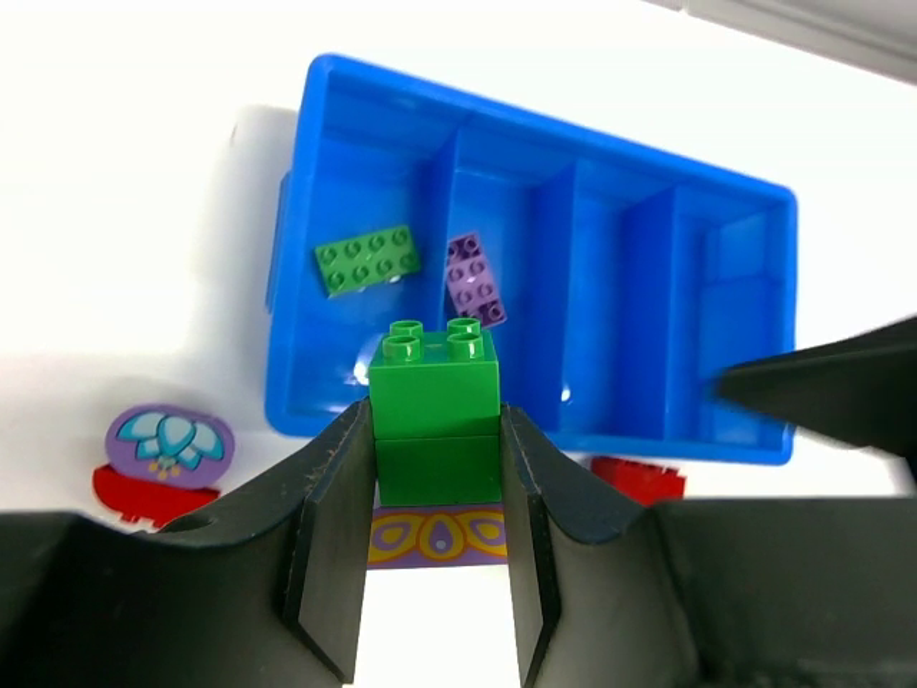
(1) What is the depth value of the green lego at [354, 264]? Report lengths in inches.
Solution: The green lego at [354, 264] sits about 14.1 inches away.
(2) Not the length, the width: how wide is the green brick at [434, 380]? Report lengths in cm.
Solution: I'd estimate 3.1 centimeters.
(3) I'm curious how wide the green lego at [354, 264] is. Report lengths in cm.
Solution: About 3.1 centimeters, judging by the image.
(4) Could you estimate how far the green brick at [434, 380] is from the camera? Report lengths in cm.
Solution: Approximately 13.6 centimeters.
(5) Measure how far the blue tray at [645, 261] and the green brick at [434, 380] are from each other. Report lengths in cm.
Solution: Around 32.1 centimeters, point to point.
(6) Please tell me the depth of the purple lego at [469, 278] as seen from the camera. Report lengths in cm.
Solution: Roughly 37.1 centimeters from the viewpoint.
